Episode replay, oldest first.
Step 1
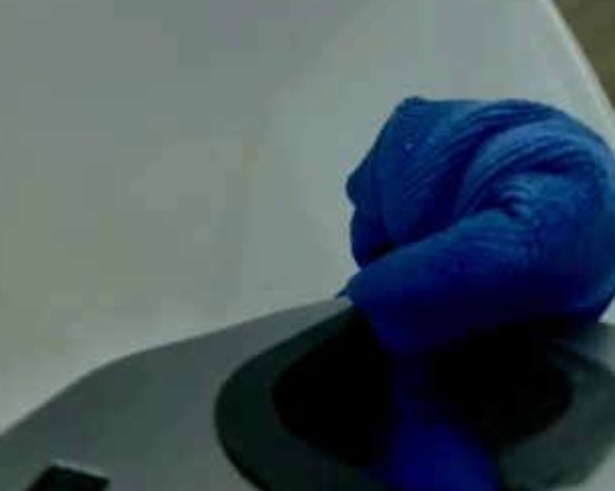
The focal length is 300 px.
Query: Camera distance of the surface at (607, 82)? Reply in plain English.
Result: The z-distance from the camera to the surface at (607, 82) is 379 mm.
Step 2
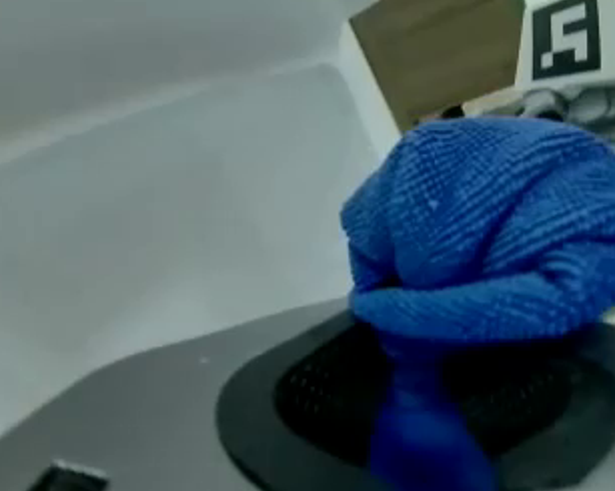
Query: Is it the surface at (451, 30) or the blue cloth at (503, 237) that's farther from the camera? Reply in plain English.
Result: When the surface at (451, 30) and the blue cloth at (503, 237) are compared by camera distance, the farther is the surface at (451, 30).
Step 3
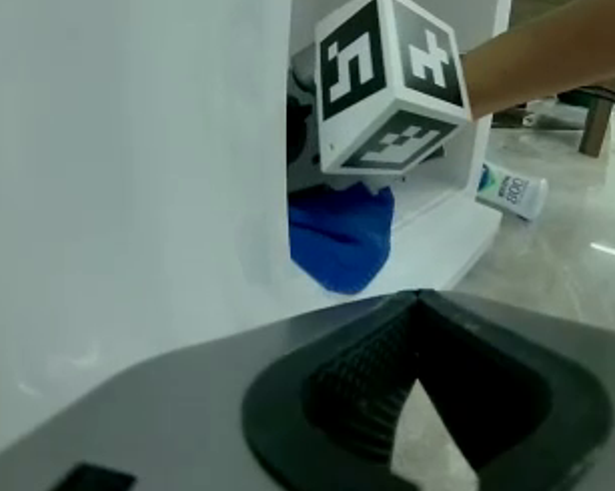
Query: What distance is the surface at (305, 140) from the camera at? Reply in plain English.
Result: The depth of the surface at (305, 140) is 210 mm.
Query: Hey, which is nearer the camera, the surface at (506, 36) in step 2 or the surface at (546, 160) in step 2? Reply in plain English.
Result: Checking the surface at (506, 36) in step 2 against the surface at (546, 160) in step 2, the one with less depth is the surface at (546, 160) in step 2.
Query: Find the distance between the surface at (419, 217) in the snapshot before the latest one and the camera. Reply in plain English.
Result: The z-distance from the camera to the surface at (419, 217) in the snapshot before the latest one is 75 mm.
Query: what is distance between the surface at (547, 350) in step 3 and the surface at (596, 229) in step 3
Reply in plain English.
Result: The Euclidean distance from the surface at (547, 350) in step 3 to the surface at (596, 229) in step 3 measures 466 mm.
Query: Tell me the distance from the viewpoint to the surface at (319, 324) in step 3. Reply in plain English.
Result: The estimated depth of the surface at (319, 324) in step 3 from the camera is 97 mm.
